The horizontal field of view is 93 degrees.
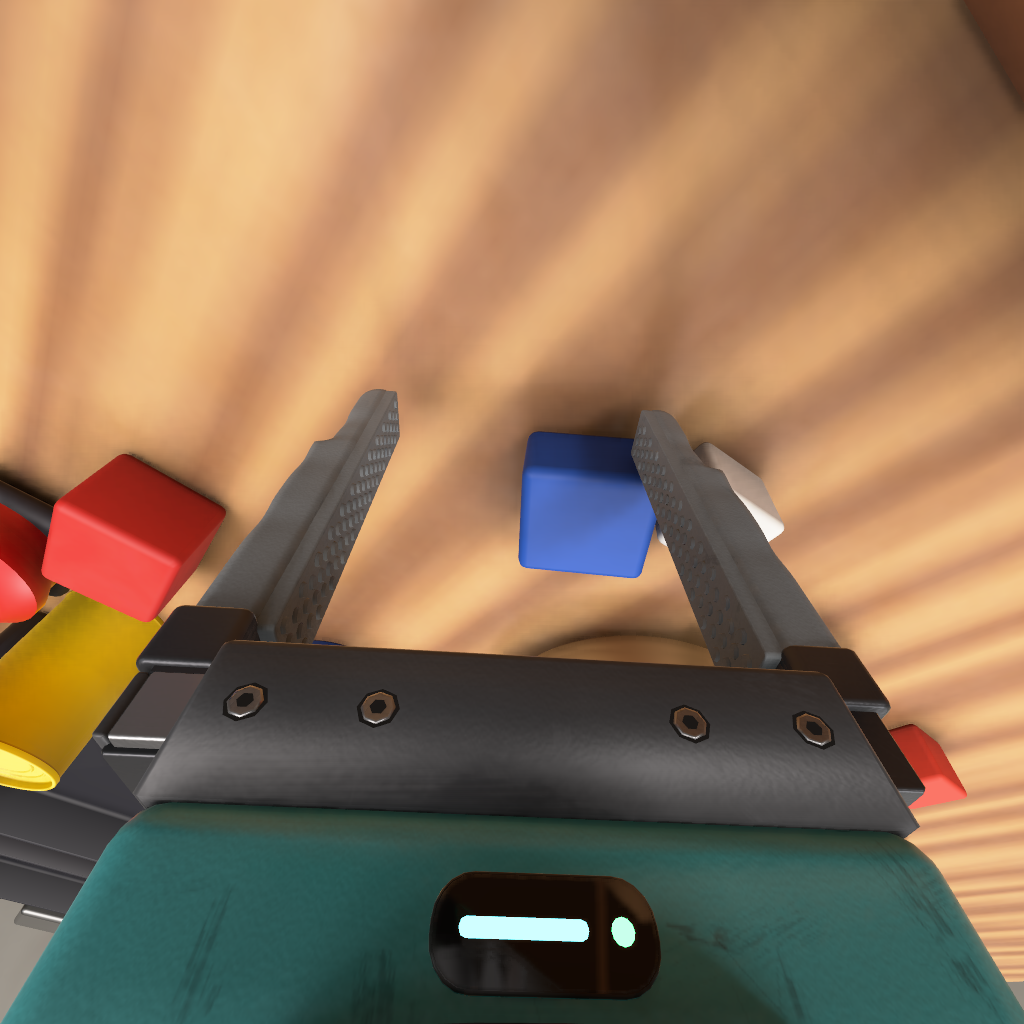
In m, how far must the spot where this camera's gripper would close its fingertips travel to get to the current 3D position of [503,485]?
0.05

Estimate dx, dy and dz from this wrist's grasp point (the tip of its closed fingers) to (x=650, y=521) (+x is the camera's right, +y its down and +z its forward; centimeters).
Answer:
(4.7, 3.4, 0.9)

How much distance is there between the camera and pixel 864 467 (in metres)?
0.18

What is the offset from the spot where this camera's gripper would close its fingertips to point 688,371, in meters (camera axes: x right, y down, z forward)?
(0.059, -0.018, 0.003)

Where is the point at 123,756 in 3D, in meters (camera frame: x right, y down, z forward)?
(-0.049, 0.031, 0.061)

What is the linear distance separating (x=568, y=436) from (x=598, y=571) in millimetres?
54

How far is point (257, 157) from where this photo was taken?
0.14m

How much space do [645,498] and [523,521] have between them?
4.5 cm

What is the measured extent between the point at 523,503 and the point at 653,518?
4.7 cm

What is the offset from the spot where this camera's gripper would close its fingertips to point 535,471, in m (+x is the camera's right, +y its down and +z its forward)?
(0.006, 0.016, 0.002)

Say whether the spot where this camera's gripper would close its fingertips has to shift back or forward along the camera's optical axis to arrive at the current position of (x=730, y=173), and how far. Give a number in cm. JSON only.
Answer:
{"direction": "back", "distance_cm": 3.3}

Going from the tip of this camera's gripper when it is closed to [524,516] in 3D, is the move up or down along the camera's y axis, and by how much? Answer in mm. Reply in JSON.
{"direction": "down", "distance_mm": 32}

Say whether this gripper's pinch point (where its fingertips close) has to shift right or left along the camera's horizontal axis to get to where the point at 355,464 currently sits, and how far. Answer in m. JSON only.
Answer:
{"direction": "left", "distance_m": 0.041}

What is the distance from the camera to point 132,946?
0.04m

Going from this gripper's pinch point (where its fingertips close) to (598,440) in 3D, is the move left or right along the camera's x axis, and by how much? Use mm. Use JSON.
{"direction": "right", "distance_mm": 30}

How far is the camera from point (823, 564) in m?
0.22

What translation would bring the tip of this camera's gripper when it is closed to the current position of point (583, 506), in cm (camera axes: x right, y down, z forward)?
(2.3, 2.8, 0.7)

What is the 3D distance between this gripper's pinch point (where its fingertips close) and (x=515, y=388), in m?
0.02

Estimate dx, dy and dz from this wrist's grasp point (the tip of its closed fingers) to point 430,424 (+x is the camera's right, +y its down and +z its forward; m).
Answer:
(-0.035, -0.005, 0.028)

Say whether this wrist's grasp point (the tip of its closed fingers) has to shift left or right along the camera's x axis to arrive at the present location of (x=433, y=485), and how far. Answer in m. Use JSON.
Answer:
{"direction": "left", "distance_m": 0.037}
